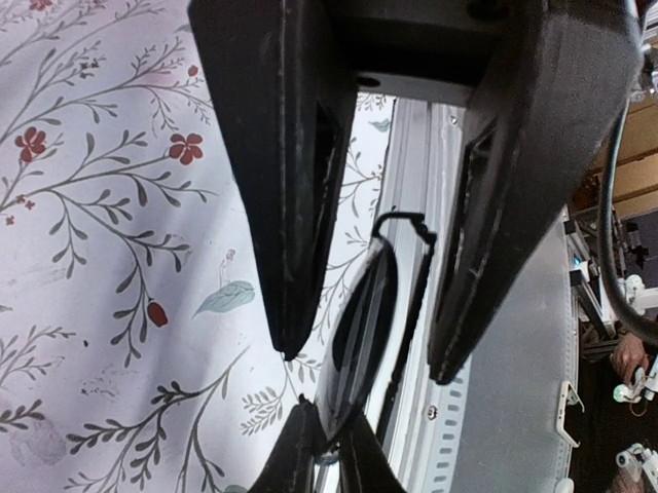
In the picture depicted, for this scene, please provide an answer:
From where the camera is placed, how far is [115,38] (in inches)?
5.41

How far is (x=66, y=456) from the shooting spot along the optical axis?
89 mm

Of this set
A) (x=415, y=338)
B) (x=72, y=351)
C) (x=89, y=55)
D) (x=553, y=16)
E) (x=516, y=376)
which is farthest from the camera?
(x=516, y=376)

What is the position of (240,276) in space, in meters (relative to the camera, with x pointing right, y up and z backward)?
(-0.039, -0.016, -0.157)

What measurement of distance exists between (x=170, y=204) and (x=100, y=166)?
1.42 inches

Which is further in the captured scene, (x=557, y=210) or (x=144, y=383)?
(x=144, y=383)

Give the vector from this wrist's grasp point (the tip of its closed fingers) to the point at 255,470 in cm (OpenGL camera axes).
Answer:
(-3.3, -5.4, -4.2)

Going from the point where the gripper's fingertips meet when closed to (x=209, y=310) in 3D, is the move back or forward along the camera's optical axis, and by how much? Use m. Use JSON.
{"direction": "forward", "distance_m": 0.050}

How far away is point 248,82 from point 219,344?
12.0cm

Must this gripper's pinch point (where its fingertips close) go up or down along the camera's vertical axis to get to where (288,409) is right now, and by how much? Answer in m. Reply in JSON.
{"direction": "down", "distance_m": 0.029}

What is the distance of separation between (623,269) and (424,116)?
3.120 metres

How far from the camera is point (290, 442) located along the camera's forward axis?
0.071 m

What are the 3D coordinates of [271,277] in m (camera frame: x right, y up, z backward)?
(-0.010, -0.007, -0.067)

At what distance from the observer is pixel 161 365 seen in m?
0.125

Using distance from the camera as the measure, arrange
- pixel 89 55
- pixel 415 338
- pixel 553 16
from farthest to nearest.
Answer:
pixel 415 338 → pixel 89 55 → pixel 553 16

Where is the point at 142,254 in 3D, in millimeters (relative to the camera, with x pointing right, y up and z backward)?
(-76, -5, -131)

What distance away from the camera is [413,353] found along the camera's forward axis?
0.218 metres

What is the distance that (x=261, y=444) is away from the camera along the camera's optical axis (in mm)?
141

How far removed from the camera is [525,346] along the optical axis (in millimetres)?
339

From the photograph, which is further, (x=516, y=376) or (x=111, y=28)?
(x=516, y=376)

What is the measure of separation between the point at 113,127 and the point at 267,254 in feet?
0.393

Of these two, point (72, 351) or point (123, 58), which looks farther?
point (123, 58)

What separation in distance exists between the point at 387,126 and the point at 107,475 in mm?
276

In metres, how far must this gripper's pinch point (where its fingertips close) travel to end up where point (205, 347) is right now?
0.069

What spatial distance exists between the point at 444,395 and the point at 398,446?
5.7 centimetres

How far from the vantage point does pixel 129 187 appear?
13.2cm

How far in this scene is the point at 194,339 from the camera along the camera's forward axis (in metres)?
0.137
